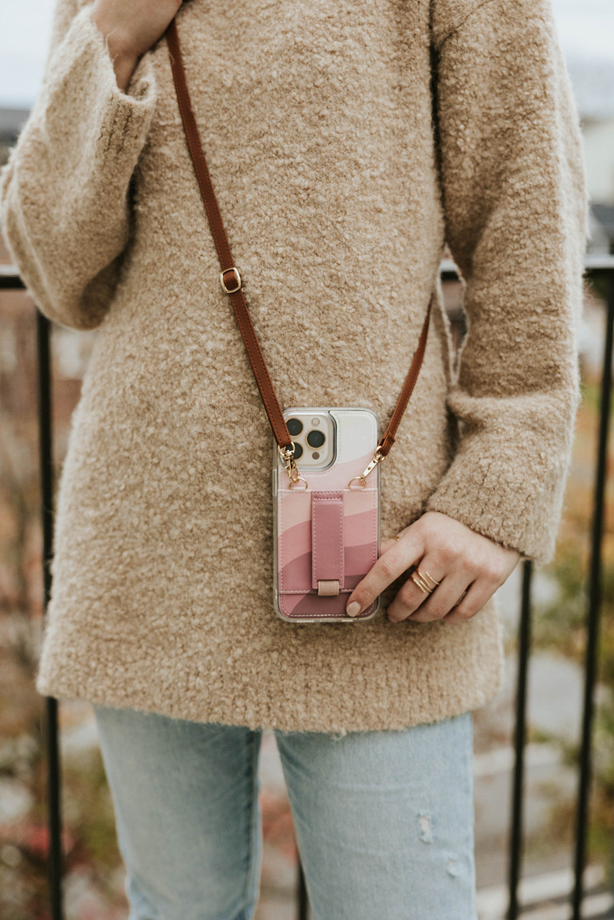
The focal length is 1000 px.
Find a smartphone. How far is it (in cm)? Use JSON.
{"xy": [326, 513], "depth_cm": 70.6}
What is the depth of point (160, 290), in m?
0.760
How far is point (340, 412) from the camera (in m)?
0.713
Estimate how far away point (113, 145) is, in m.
0.739
